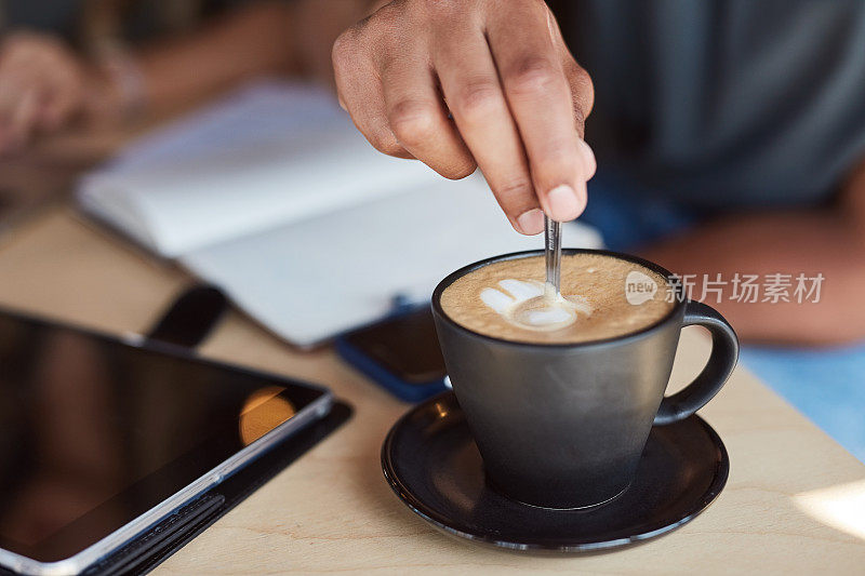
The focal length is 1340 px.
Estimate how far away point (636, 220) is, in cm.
109.4
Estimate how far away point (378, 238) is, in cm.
79.8
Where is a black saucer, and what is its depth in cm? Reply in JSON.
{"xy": [515, 525], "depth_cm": 49.4}
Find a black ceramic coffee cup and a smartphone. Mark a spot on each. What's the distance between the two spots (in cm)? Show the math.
Black ceramic coffee cup: pixel (575, 397), depth ≈ 47.9 cm
Smartphone: pixel (399, 353), depth ≈ 62.8 cm
Difference across the image ≈ 6.7 cm
Depth difference = 62.8 - 47.9 = 14.9 cm
Total distance = sqrt(difference across the image^2 + depth difference^2) = sqrt(6.7^2 + 14.9^2) = 16.3 cm
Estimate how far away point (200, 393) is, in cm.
58.9
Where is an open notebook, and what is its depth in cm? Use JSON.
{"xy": [298, 211], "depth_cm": 86.4}
